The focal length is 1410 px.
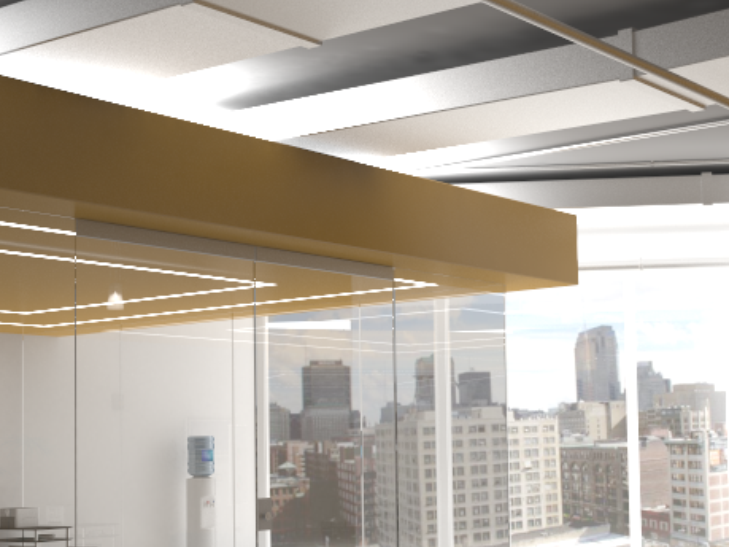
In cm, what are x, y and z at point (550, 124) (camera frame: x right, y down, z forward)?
(137, -109, 1035)

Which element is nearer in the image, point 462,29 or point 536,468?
point 462,29

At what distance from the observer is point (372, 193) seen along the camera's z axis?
11.5 metres

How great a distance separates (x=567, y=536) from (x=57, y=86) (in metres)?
13.1

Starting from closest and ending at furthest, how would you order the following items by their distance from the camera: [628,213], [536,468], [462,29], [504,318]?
1. [462,29]
2. [504,318]
3. [628,213]
4. [536,468]

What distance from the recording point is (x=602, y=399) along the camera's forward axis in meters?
20.8

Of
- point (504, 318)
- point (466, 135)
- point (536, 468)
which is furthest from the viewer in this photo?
point (536, 468)

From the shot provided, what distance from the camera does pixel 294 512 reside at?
11.2 meters

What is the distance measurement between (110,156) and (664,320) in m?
12.9

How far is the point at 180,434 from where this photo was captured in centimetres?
1039

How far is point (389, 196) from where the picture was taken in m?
11.7

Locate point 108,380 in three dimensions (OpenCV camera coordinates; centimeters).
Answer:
(-176, 75, 994)

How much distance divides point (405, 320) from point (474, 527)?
2113mm

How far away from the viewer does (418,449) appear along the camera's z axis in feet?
41.0

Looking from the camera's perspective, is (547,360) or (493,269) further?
(547,360)

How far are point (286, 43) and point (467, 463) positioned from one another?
18.3 feet

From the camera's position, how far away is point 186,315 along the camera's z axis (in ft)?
34.6

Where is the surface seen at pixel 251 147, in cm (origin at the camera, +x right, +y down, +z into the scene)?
(-81, -92, 1052)

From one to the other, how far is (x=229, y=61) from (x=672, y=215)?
7066 mm

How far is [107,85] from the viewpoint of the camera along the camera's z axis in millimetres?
9613

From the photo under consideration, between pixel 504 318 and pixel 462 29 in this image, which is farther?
pixel 504 318

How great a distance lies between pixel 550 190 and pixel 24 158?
6.70m

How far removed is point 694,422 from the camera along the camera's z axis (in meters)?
20.5
